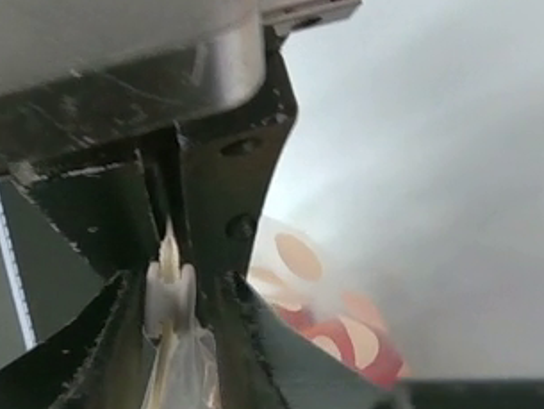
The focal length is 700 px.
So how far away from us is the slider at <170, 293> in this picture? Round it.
6 in
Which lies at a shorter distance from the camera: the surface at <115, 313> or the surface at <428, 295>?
The surface at <115, 313>
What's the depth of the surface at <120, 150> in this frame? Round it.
5 in
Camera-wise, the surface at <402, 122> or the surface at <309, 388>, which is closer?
The surface at <309, 388>
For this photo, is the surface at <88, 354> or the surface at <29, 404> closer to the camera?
The surface at <29, 404>
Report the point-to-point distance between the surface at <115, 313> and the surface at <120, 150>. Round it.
1 in
